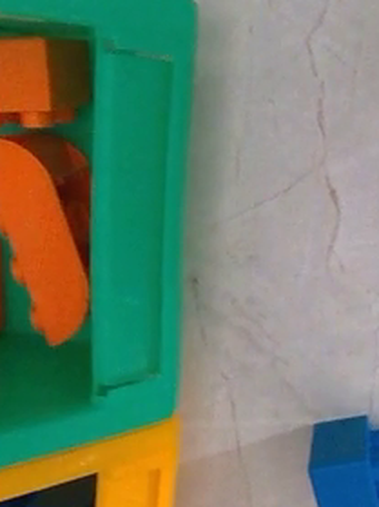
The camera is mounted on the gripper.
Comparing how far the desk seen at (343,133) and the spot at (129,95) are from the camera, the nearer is the spot at (129,95).
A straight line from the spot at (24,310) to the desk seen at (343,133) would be 12.2 cm long.
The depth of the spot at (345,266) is 22.8 cm.
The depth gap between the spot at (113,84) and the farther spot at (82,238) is 3.4 cm.
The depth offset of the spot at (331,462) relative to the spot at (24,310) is -3.6 cm.
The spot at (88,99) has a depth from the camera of 22.4 cm.
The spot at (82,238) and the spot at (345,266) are 8.3 cm apart.
